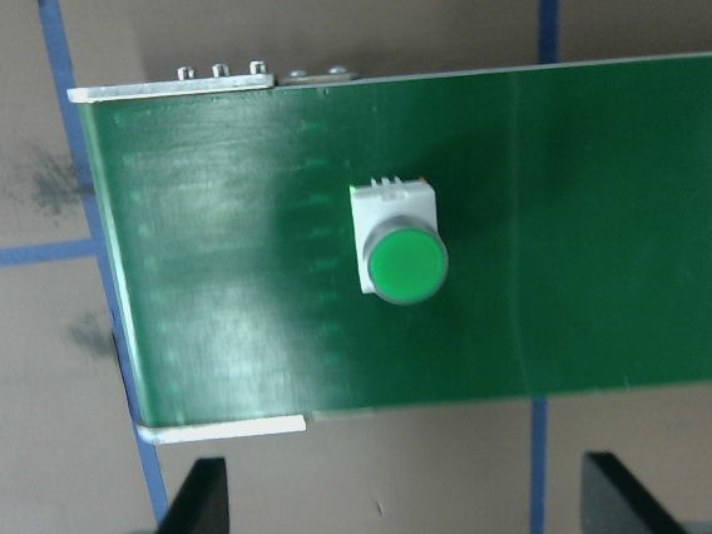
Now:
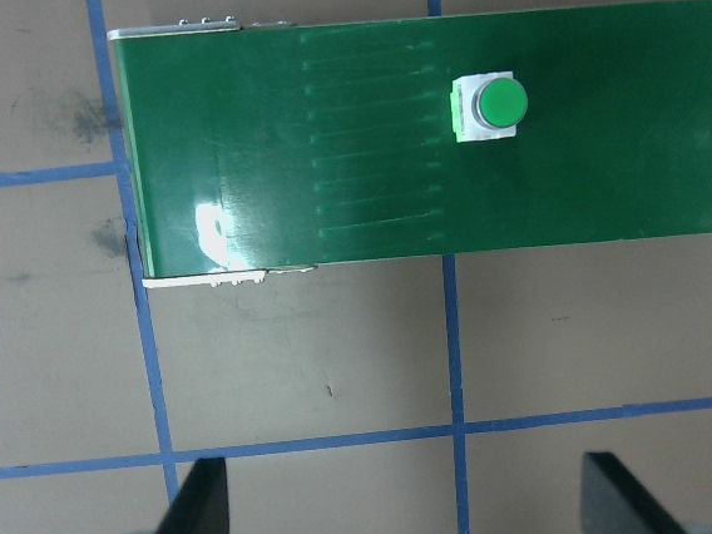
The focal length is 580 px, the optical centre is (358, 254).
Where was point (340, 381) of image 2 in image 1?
[391, 498]
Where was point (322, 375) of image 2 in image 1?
[370, 491]
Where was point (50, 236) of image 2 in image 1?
[13, 332]
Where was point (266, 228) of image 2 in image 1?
[310, 361]
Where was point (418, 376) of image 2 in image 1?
[488, 491]
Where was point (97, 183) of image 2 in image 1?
[70, 266]
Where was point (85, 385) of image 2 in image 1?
[72, 506]
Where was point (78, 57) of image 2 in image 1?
[32, 96]
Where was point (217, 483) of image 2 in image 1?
on the gripper
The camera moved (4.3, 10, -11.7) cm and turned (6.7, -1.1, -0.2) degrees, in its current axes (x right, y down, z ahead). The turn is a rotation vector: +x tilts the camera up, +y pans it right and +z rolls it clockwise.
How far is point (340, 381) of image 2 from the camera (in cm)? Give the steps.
Same point in image 1: (391, 498)
Lens distortion: small
Without the rotation = (391, 498) rotated by (-6.7, 1.1, 0.2) degrees = (403, 583)
Parallax in y = 583 - 381 = 202 px
Pixels from centre = 583 - 254 = 329 px
Depth = (focal length × move down - pixels from centre × move ahead) / parallax = (580 × 10 - 329 × (-11.7)) / 202 = (5800 - (-3849.3)) / 202 = 9649.3 / 202 = 47.8 cm
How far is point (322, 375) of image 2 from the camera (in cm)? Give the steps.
Same point in image 1: (370, 491)
Lens distortion: small
Without the rotation = (370, 491) rotated by (-6.7, 1.1, 0.2) degrees = (381, 575)
Parallax in y = 575 - 375 = 200 px
Pixels from centre = 575 - 254 = 321 px
Depth = (focal length × move down - pixels from centre × move ahead) / parallax = (580 × 10 - 321 × (-11.7)) / 200 = (5800 - (-3755.7)) / 200 = 9555.7 / 200 = 47.8 cm
